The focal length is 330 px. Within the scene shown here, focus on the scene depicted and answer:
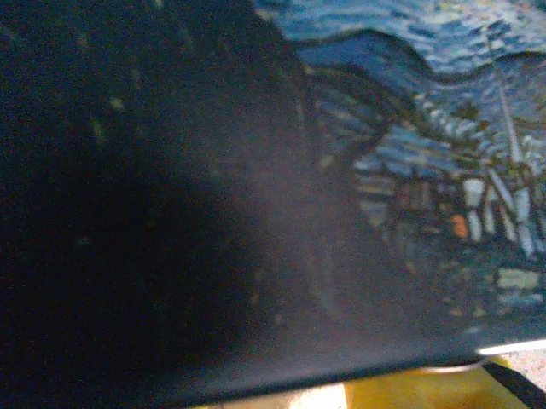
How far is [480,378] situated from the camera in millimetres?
58

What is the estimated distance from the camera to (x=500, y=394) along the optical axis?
53 millimetres
